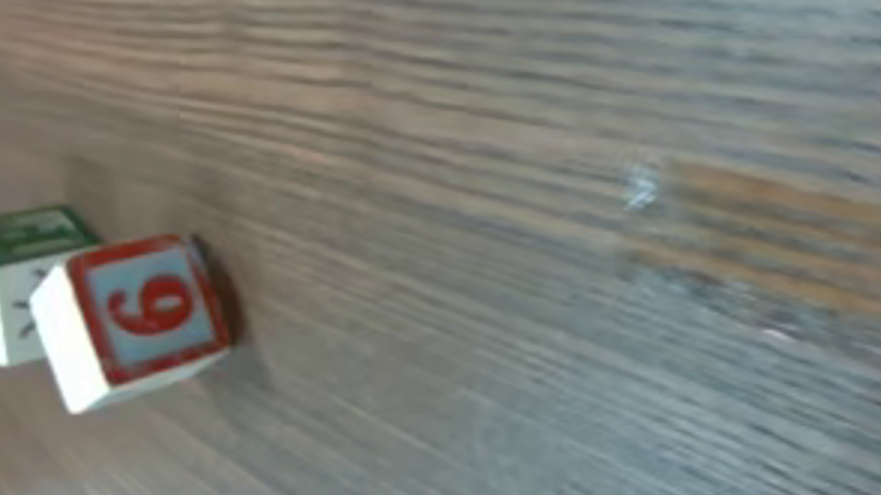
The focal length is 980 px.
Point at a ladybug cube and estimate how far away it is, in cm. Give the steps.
Location: (127, 310)
Edges: (46, 346), (210, 288)
Apparent size = sqrt((210 - 46)**2 + (346 - 288)**2) = 174 px
Actual size ~ 3.8 cm
Distance = focal length * actual size / apparent size = 980 * 3.8 / 174 = 21.4 cm
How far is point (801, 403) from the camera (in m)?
0.113
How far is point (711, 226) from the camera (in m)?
0.115
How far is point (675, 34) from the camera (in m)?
0.113
